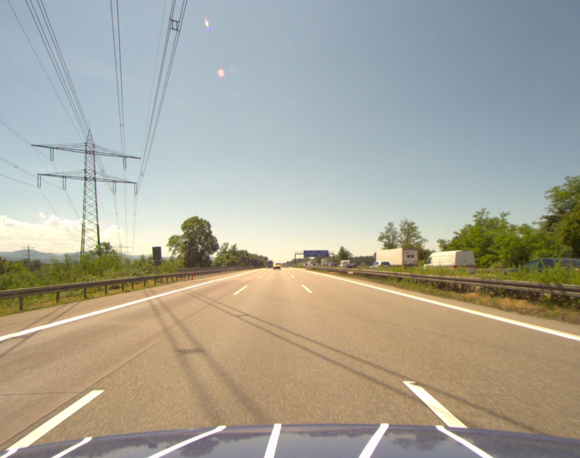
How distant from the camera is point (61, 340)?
6.73 meters

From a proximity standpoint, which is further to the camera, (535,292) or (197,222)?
(197,222)

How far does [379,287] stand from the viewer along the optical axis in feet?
62.0

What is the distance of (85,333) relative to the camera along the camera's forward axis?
293 inches

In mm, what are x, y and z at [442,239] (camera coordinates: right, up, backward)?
(29262, -2377, -62814)

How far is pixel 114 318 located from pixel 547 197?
53.0m

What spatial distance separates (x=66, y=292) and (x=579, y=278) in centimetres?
1838

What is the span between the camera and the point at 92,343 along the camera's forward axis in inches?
254

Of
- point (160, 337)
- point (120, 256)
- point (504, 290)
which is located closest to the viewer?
point (160, 337)

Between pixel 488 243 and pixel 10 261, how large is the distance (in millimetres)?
76526

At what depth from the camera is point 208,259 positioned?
75.7m

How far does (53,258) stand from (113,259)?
4932mm

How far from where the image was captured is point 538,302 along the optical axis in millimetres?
9671

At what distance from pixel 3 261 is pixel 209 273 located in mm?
36001

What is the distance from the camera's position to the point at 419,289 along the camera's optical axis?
1598cm

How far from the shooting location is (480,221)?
49.9 metres

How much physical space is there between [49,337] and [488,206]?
184ft

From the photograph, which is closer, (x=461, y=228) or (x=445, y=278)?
(x=445, y=278)

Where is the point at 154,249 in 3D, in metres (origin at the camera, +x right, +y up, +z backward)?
(-12.63, -1.95, -28.54)

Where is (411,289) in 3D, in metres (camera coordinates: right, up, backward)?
(6.32, -3.26, -16.60)

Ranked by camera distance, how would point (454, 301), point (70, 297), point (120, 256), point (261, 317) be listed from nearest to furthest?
1. point (261, 317)
2. point (454, 301)
3. point (70, 297)
4. point (120, 256)

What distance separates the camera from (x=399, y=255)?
171 ft

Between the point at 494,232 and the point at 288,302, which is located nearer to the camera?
the point at 288,302
